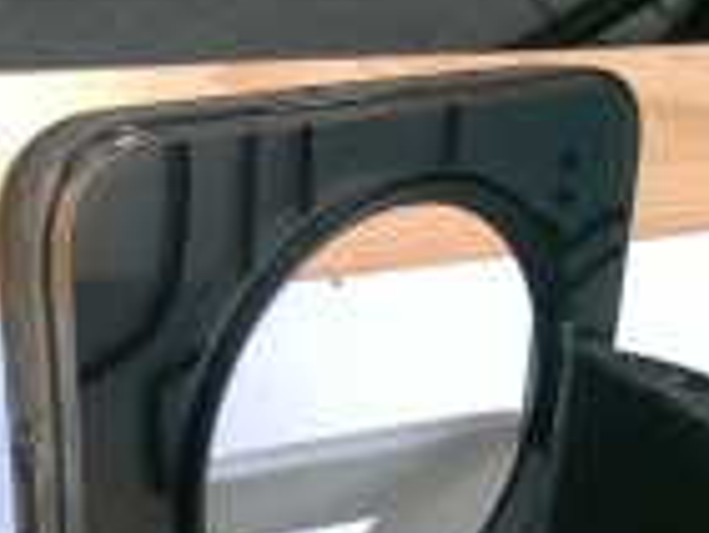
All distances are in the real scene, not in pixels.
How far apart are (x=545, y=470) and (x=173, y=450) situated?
56mm

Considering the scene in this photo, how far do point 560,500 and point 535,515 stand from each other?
0.03 metres

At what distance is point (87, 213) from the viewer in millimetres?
89

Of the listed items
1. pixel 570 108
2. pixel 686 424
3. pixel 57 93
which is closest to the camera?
pixel 686 424

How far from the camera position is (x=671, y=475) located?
9.4 cm

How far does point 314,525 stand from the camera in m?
0.14

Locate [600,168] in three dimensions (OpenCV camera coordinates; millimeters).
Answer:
(26, -10, 133)

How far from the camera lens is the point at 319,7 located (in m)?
1.62

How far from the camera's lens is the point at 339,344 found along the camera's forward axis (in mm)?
289

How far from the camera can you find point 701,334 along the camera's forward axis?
34.4 centimetres

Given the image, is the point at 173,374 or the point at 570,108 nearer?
the point at 173,374

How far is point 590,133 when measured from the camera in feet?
0.43

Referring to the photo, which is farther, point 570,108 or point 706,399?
point 570,108

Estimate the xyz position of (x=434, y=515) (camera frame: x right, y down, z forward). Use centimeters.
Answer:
(1.0, 3.1, 13.9)

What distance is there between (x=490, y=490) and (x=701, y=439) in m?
0.05

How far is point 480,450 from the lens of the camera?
140mm

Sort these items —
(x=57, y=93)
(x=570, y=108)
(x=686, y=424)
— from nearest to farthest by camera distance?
1. (x=686, y=424)
2. (x=570, y=108)
3. (x=57, y=93)

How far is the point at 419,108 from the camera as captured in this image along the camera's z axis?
0.11 metres

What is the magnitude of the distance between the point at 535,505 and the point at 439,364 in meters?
0.16

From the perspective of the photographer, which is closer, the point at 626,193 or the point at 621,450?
the point at 621,450

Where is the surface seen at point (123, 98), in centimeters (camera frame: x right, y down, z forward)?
(-7.3, -5.3, 34.6)

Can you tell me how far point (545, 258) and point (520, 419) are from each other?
24 mm
